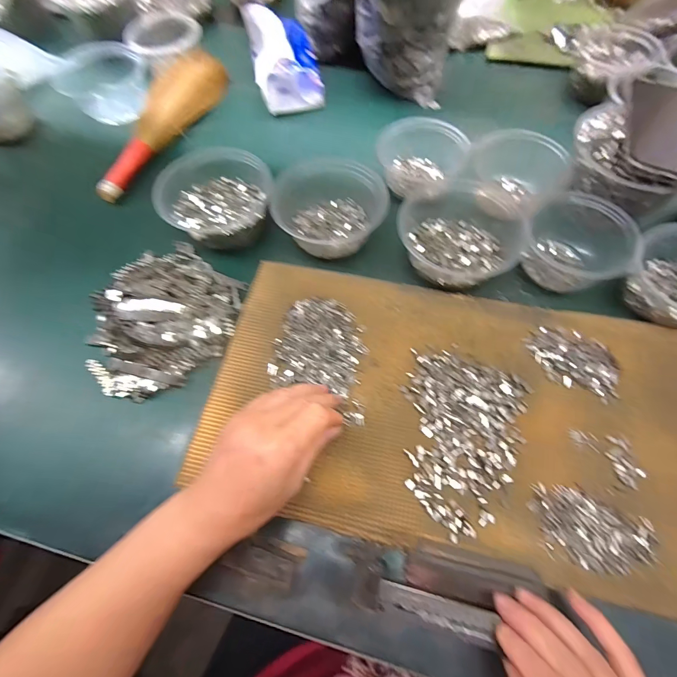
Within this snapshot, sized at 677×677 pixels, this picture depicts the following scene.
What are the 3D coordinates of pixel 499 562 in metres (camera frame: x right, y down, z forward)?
(0.134, 0.185, 0.283)

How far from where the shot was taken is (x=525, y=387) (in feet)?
1.132

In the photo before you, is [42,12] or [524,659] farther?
[42,12]

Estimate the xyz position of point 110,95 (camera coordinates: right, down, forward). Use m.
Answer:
(-0.368, -0.393, 0.553)

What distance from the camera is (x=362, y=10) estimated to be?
1.618 feet

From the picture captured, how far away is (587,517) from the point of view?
287 millimetres

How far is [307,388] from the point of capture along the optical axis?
0.300 meters

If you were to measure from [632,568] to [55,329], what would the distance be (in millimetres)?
663

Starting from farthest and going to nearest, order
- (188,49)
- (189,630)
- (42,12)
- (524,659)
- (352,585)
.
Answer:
(189,630) > (42,12) > (188,49) > (352,585) > (524,659)

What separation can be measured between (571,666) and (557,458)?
14.8 cm

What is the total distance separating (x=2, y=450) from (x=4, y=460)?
12 millimetres

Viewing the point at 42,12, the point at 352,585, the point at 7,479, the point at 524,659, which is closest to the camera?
the point at 524,659

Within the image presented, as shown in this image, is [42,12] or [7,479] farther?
[42,12]

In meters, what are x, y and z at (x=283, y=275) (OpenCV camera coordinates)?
(-0.067, -0.076, 0.416)

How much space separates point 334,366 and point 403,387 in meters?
0.073

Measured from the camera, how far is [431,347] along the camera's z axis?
36.7 centimetres

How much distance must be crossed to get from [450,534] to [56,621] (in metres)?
0.292

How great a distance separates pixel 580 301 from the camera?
39.7cm

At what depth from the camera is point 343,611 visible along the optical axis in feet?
0.907

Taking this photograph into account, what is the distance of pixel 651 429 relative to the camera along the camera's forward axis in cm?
32.4

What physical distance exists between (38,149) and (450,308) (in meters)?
0.669

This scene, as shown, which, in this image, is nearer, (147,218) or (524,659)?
(524,659)

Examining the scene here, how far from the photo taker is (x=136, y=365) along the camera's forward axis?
36.0 centimetres
